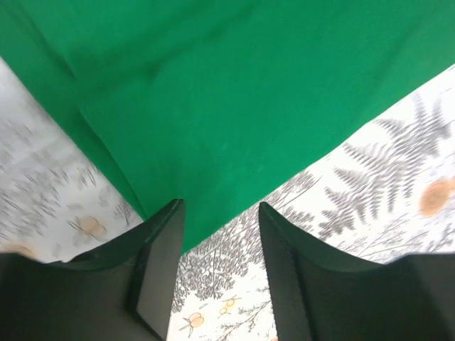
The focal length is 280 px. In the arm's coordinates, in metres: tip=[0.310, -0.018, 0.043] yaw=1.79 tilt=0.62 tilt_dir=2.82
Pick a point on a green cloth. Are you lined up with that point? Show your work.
Green cloth: at (200, 102)
Going straight down, the gripper lands at: (201, 183)
Error right in the image ~ 0.001 m
Error up in the image ~ 0.051 m
Image right, in the arm's axes = (cos(yaw), sin(yaw)) = (cos(1.79), sin(1.79)) = (-0.217, 0.976)
Image up, in the arm's axes = (-sin(yaw), cos(yaw)) = (-0.976, -0.217)
Move = error right * image right + error up * image up = 0.001 * (-0.217, 0.976) + 0.051 * (-0.976, -0.217) = (-0.050, -0.010) m
New position = tip + move = (0.310, -0.018) + (-0.050, -0.010) = (0.260, -0.028) m
Length of the move = sqrt((-0.050)**2 + (-0.010)**2) = 0.051 m
Lined up (within 0.02 m)? 0.051 >= 0.02, so no
